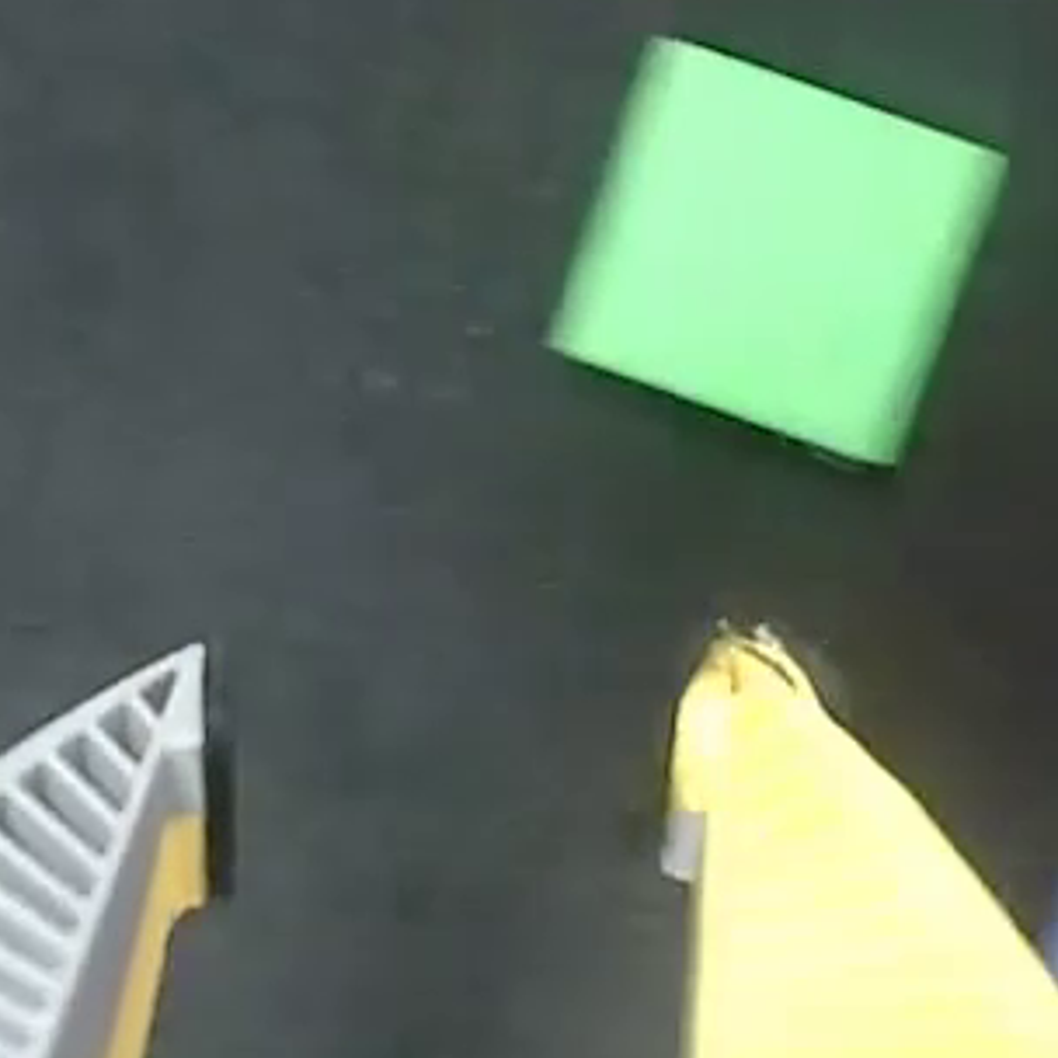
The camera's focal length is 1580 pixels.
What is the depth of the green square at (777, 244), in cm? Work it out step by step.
True size ~ 3.5 cm
Endpoints: (716, 414), (834, 90)
Size in pixels = sqrt((834 - 716)**2 + (414 - 90)**2) = 345 px
Distance = focal length * true size / size in pixels = 1580 * 3.5 / 345 = 16.0 cm
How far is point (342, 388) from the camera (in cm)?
17.7
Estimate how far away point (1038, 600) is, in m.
0.171
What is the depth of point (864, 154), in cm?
16.2
